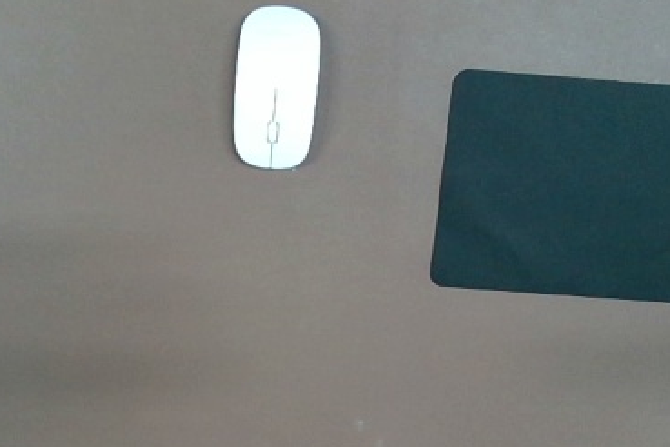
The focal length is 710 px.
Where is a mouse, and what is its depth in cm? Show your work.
Location: (278, 88)
Edge pixels: (273, 169), (280, 6)
Size in the image = sqrt((280 - 273)^2 + (169 - 6)^2) = 163 px
Real size ≈ 11.4 cm
Distance from the camera = focal length * real size / size in the image = 710 * 11.4 / 163 = 49.7 cm
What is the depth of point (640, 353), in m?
0.56
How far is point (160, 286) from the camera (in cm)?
55.2
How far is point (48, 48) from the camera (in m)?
0.51
